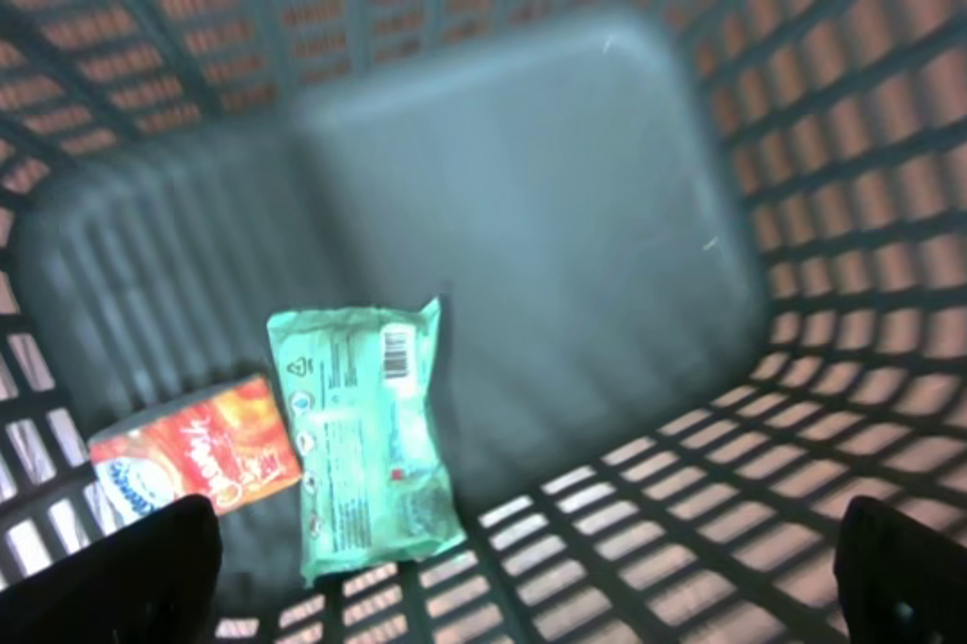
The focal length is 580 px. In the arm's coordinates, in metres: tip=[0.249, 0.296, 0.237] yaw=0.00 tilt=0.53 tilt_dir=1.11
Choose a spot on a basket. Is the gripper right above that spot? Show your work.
Basket: at (885, 378)
Going straight down, the gripper lands at: (414, 397)
Offset right in the picture ~ 0.206 m
Offset up in the picture ~ 0.014 m
Picture right, in the arm's axes = (cos(yaw), sin(yaw)) = (cos(0.00), sin(0.00)) = (1.000, 0.000)
Picture up, in the arm's axes = (-sin(yaw), cos(yaw)) = (0.000, 1.000)
Move = offset right * picture right + offset up * picture up = 0.206 * (1.000, 0.000) + 0.014 * (0.000, 1.000) = (0.206, 0.014) m
Target = tip + move = (0.249, 0.296) + (0.206, 0.014) = (0.455, 0.310) m
Length of the move = sqrt(0.206**2 + 0.014**2) = 0.206 m
Lined up (within 0.02 m)? 0.206 >= 0.02, so no
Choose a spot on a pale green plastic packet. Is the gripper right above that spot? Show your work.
Pale green plastic packet: at (351, 351)
Going straight down, the gripper lands at: (414, 397)
Offset right in the picture ~ -0.030 m
Offset up in the picture ~ 0.022 m
Picture right, in the arm's axes = (cos(yaw), sin(yaw)) = (cos(0.00), sin(0.00)) = (1.000, 0.000)
Picture up, in the arm's axes = (-sin(yaw), cos(yaw)) = (0.000, 1.000)
Move = offset right * picture right + offset up * picture up = -0.030 * (1.000, 0.000) + 0.022 * (0.000, 1.000) = (-0.030, 0.022) m
Target = tip + move = (0.249, 0.296) + (-0.030, 0.022) = (0.219, 0.318) m
Length of the move = sqrt((-0.030)**2 + 0.022**2) = 0.037 m
Lined up (within 0.02 m)? 0.037 >= 0.02, so no
